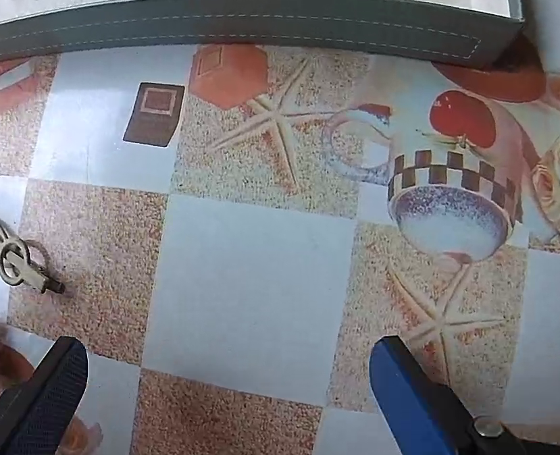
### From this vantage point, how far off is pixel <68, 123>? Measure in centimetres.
15.1 centimetres.

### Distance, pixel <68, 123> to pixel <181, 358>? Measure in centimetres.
10.4 centimetres.

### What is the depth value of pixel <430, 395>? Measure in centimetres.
8.9 centimetres.

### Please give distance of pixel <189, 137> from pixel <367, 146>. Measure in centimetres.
6.4 centimetres.

